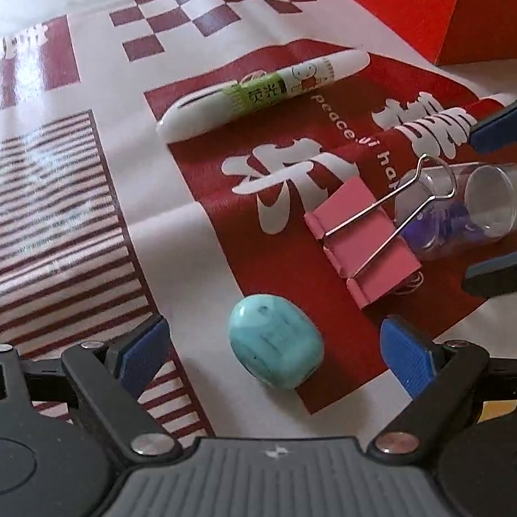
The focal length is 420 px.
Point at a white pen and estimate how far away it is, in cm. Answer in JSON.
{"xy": [264, 94], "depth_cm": 23.0}
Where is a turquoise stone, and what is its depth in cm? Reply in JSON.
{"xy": [275, 344], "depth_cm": 14.4}
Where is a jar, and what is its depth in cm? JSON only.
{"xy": [464, 208], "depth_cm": 17.2}
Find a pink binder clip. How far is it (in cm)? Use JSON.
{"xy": [364, 241], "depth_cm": 17.4}
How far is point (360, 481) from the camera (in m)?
0.051
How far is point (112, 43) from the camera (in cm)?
28.9
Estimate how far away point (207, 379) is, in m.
0.153
